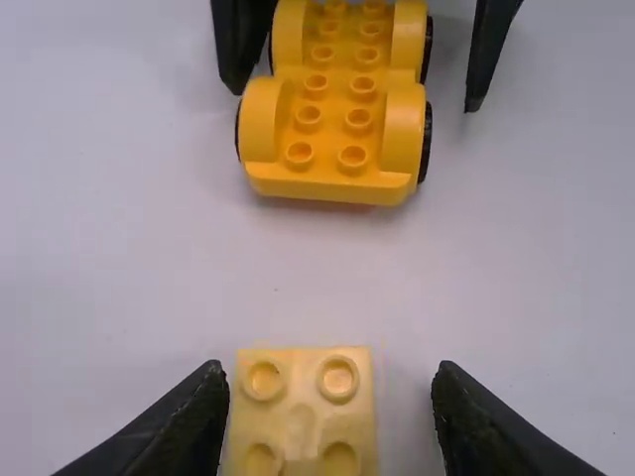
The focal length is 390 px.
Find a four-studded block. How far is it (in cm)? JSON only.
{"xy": [301, 413], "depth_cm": 8.5}
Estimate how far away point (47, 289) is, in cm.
12.5
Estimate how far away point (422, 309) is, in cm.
11.6
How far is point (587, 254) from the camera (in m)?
0.123
